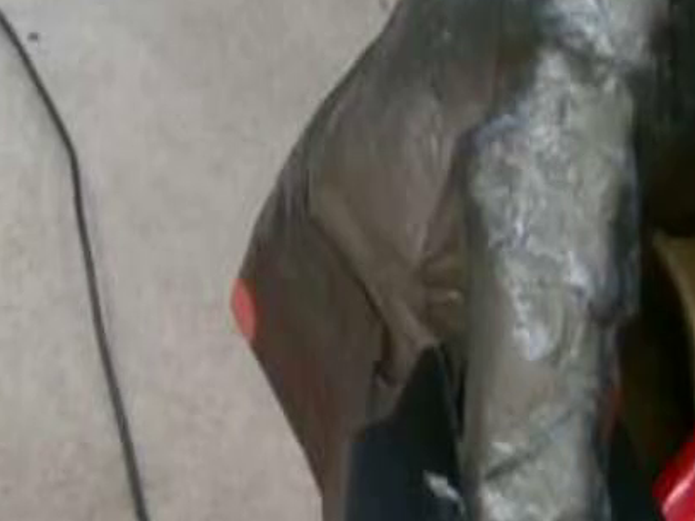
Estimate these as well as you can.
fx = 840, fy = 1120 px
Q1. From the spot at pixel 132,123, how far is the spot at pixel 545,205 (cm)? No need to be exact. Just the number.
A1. 66

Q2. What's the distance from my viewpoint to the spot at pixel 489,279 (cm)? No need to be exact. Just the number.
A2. 12

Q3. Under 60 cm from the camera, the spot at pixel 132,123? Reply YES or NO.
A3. NO

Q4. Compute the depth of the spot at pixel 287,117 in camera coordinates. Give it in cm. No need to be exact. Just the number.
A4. 73

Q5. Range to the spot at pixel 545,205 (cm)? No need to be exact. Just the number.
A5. 12

